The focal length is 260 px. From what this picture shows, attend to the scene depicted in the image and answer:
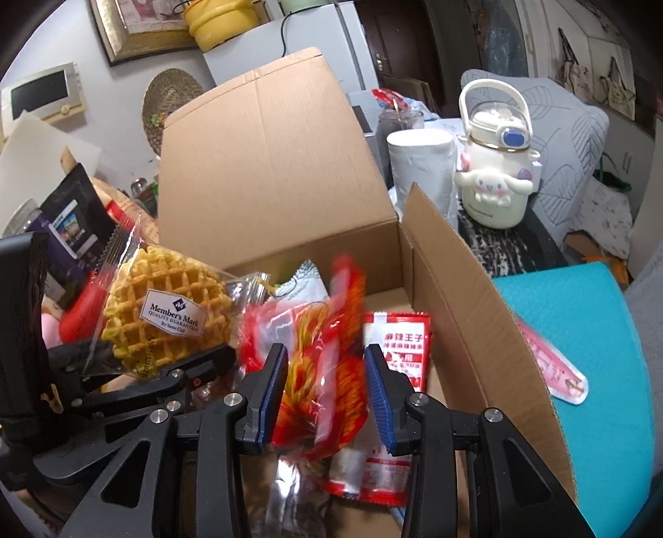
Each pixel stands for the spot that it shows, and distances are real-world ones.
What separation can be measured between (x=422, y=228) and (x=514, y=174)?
0.574ft

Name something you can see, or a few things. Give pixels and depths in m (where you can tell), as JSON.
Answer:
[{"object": "teal mat", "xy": [576, 344]}, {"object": "red snack packet", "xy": [323, 364]}, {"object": "white kettle-shaped jug", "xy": [495, 174], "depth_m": 0.216}, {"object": "white roll", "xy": [421, 166], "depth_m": 0.237}, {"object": "pink packet", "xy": [555, 364]}, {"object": "box", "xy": [269, 174], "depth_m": 0.206}]

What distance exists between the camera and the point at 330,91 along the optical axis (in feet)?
0.667

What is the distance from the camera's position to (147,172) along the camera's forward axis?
481 millimetres

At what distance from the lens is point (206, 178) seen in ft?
0.713

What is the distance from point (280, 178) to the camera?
204mm

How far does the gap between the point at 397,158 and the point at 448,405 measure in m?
0.242

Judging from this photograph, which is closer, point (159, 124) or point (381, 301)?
point (381, 301)

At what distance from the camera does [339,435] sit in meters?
0.107

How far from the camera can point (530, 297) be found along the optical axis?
0.189m

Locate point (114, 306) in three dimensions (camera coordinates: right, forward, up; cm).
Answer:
(-11.4, 10.2, -1.3)

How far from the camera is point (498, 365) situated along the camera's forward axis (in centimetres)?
8.8

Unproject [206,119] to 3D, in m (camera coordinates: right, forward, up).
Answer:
(-0.138, 0.228, 0.189)

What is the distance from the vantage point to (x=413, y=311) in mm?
229

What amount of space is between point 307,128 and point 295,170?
0.047 meters

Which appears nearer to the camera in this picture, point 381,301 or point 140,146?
point 381,301

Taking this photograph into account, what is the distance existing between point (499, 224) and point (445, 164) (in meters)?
0.112

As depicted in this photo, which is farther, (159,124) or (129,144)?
(129,144)
